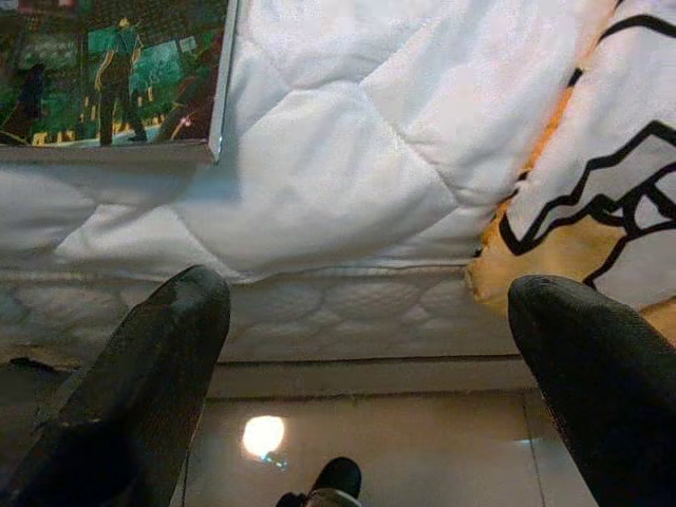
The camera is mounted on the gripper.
Tell me the distance from the viewpoint to point 19,278.
Answer: Around 26.6 cm
Tell me the distance from the viewpoint to point 337,213.
Answer: Around 22.9 cm
Tell me the distance from the viewpoint to the mattress at 349,211.
Answer: Around 22.9 cm
Tell me the distance from the viewpoint to point 288,59.
Answer: Around 22.3 cm
